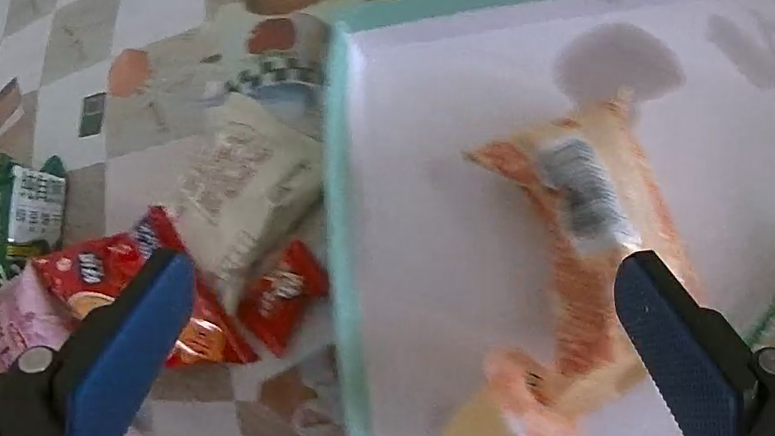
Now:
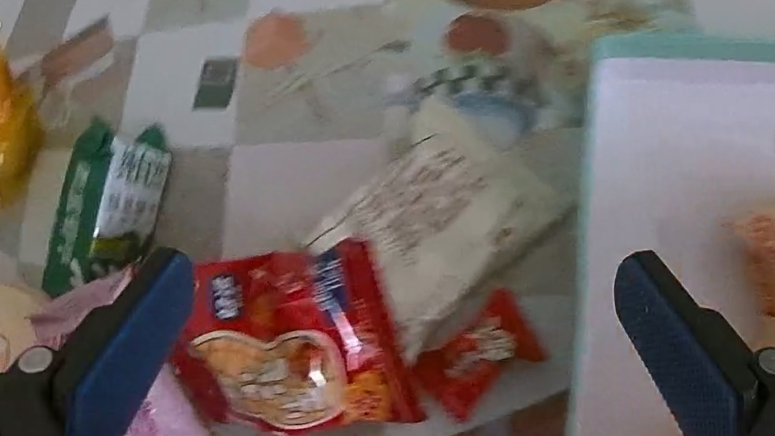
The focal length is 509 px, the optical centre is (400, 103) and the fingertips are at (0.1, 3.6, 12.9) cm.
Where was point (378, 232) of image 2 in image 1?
[193, 204]
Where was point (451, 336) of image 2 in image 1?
[257, 282]
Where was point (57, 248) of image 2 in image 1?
out of view
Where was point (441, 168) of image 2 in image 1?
[234, 147]
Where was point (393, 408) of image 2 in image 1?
[226, 349]
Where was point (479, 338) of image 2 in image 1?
[273, 280]
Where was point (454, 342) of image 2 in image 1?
[258, 286]
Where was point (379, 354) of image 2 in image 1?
[201, 301]
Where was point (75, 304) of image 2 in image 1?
[3, 298]
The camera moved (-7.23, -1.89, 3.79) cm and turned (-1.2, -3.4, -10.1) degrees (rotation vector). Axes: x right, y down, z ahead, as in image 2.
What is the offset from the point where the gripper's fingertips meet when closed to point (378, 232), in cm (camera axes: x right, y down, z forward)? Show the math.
In image 1: (193, 204)
Lens distortion: too large to triangulate
Estimated depth ≈ 16.2 cm
Right of the camera = (x - centre x) · depth / focal length = (378 - 400) · 16.2 / 509 = -0.7 cm
Down from the camera = (y - centre y) · depth / focal length = (232 - 103) · 16.2 / 509 = 4.1 cm
Offset = (right, down, depth) - fingertips = (-0.7, 4.1, 16.2) - (0.1, 3.6, 12.9) = (-0.8, 0.5, 3.3) cm
Between the fingers? no
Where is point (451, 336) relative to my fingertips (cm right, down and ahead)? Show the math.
In image 1: (257, 282)
Lens distortion: too large to triangulate
Estimated depth ≈ 15.3 cm
Right of the camera ≈ 1.7 cm
Down from the camera ≈ 7.6 cm
Offset = (right, down, depth) - fingertips = (1.7, 7.6, 15.3) - (0.1, 3.6, 12.9) = (1.6, 4.0, 2.4) cm
Between the fingers? no
